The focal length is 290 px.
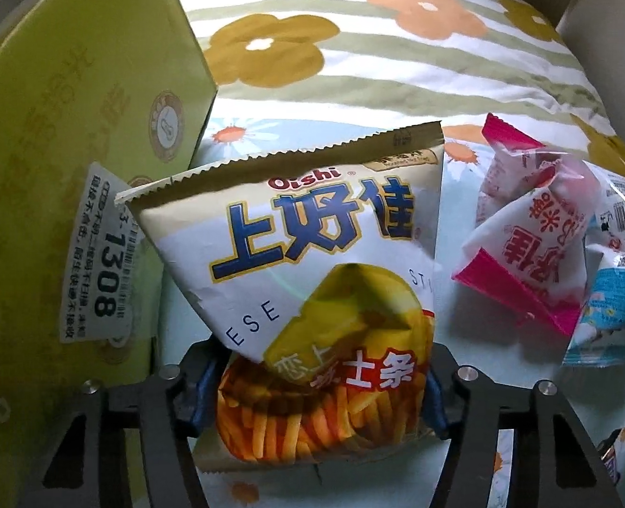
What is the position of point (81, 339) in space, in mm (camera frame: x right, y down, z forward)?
(-76, 29, 70)

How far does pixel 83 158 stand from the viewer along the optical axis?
65mm

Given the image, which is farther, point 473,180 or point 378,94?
point 378,94

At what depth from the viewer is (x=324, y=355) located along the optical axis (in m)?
0.07

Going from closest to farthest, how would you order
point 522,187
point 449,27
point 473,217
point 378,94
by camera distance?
point 522,187 → point 473,217 → point 378,94 → point 449,27

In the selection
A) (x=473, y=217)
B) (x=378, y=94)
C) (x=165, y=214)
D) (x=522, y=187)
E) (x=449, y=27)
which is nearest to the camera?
(x=165, y=214)

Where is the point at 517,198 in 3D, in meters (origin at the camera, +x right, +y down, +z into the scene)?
(0.091, -0.024, 0.105)

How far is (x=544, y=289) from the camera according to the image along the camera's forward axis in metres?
0.11

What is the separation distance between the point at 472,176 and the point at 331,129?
93 millimetres

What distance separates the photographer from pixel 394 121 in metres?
0.37

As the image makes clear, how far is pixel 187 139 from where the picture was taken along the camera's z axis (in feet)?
0.43

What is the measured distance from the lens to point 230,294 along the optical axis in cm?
7.2

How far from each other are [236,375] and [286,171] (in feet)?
0.21

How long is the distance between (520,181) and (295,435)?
0.13m

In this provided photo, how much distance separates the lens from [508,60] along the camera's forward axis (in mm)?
411

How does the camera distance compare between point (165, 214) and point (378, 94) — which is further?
point (378, 94)

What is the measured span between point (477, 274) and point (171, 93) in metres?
0.15

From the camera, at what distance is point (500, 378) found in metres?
0.12

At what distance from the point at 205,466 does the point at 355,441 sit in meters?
0.06

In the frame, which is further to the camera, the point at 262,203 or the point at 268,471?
the point at 268,471

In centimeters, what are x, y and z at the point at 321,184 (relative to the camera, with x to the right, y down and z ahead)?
(0.2, -1.9, 7.9)

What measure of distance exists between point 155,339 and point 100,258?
0.205 ft

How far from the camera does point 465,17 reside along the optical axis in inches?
17.51
